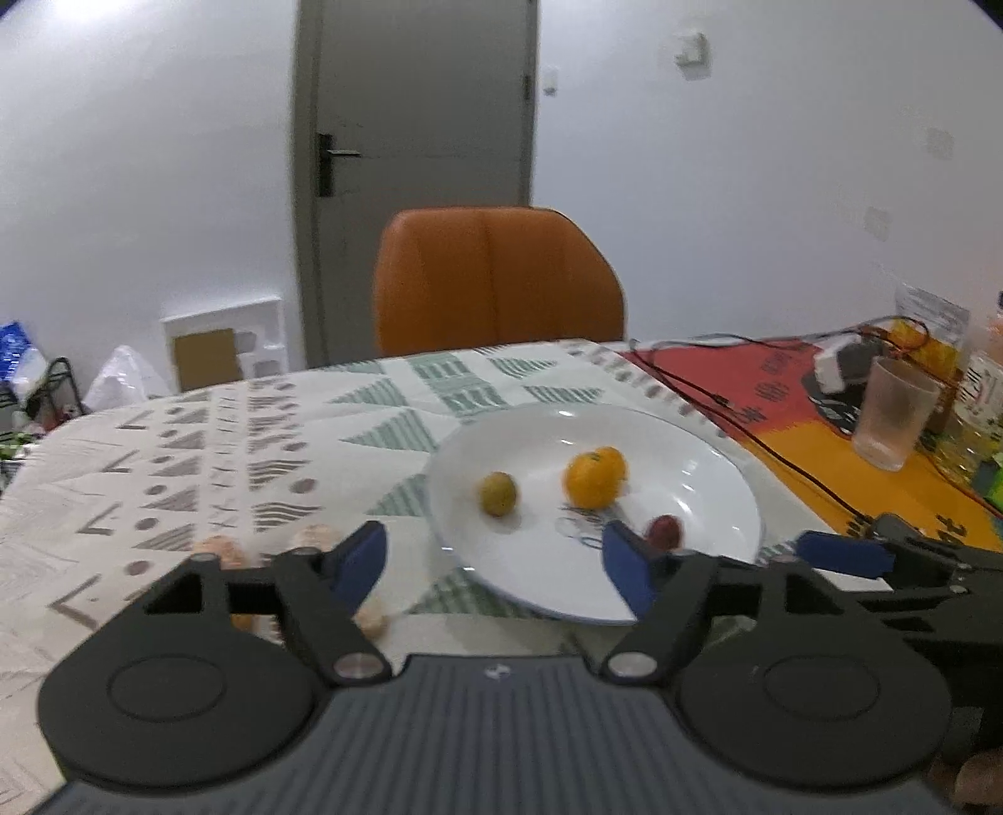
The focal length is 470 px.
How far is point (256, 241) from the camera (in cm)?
135.9
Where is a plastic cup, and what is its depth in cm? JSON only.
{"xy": [894, 411], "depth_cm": 33.5}
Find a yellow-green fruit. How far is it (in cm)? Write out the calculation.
Location: (499, 494)
Edges: (498, 471), (498, 518)
Apparent size = 518 - 471 = 47 px
Real size ≈ 2.9 cm
Distance from the camera = focal length · real size / apparent size = 470 · 2.9 / 47 = 29.0 cm
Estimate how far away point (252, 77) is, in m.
1.075
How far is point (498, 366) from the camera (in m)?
0.506
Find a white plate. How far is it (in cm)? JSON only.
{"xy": [703, 458], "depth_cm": 30.7}
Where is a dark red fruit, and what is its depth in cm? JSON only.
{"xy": [663, 531], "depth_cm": 25.6}
